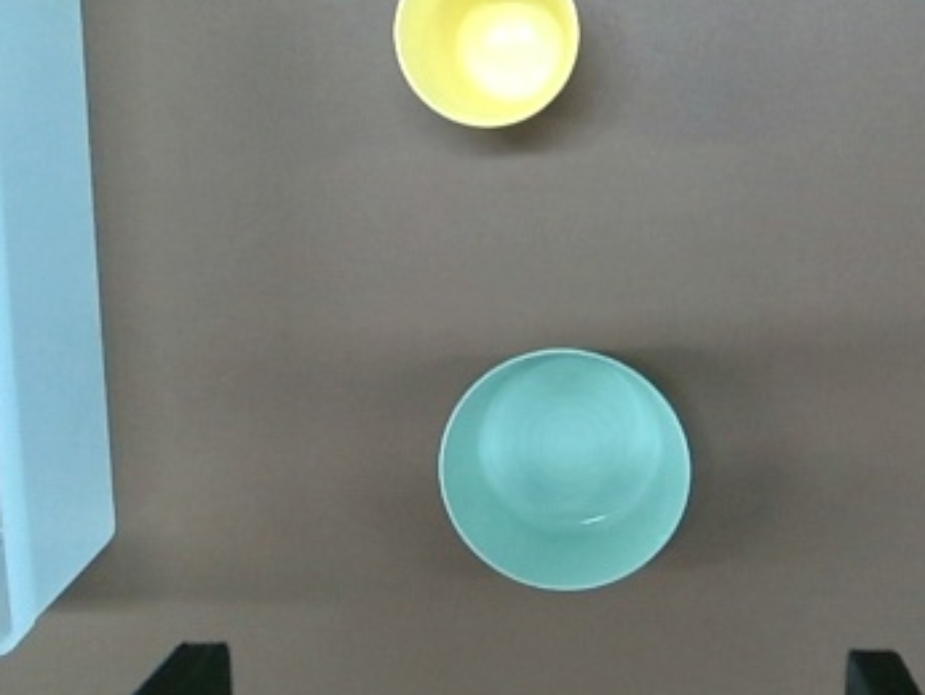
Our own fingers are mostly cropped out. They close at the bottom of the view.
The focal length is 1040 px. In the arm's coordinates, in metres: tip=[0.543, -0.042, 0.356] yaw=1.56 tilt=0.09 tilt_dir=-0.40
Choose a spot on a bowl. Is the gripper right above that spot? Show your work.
Bowl: pixel (562, 447)
Where the gripper would land: (613, 275)
Error right in the image ≈ -0.028 m
Error up in the image ≈ -0.089 m
Image right, in the arm's axes = (cos(yaw), sin(yaw)) = (cos(1.56), sin(1.56)) = (0.011, 1.000)
Image up, in the arm's axes = (-sin(yaw), cos(yaw)) = (-1.000, 0.011)
Move = error right * image right + error up * image up = -0.028 * (0.011, 1.000) + (-0.089) * (-1.000, 0.011) = (0.089, -0.029) m
New position = tip + move = (0.543, -0.042) + (0.089, -0.029) = (0.632, -0.071) m
Length of the move = sqrt(0.089^2 + (-0.029)^2) = 0.094 m
Lined up (within 0.02 m)? 0.094 >= 0.02, so no
